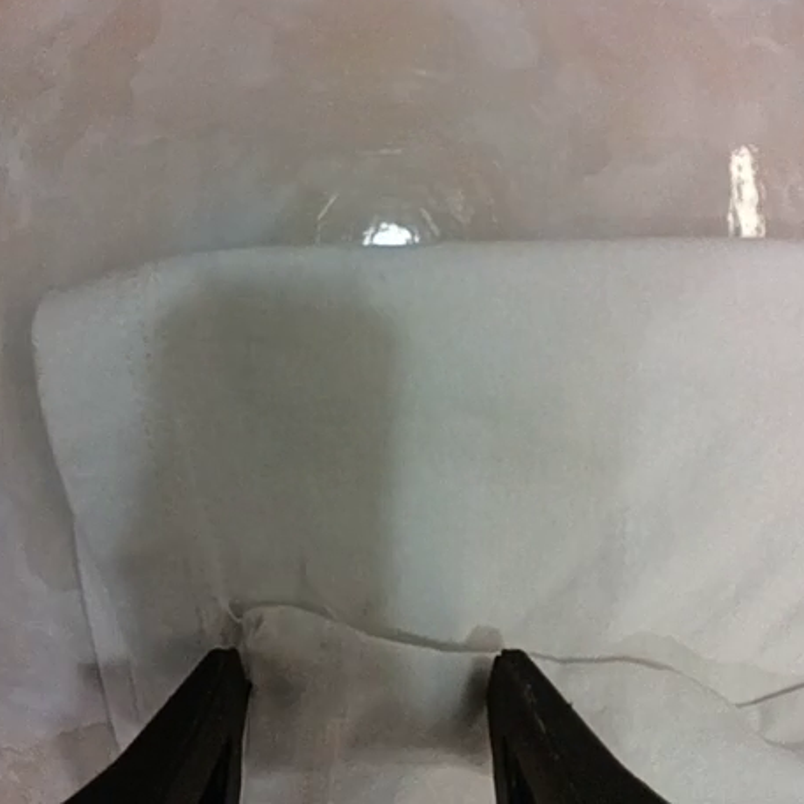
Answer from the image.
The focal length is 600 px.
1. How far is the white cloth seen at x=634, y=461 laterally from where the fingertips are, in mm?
right: 51 millimetres
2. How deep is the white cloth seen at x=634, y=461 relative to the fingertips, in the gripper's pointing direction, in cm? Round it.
approx. 3 centimetres
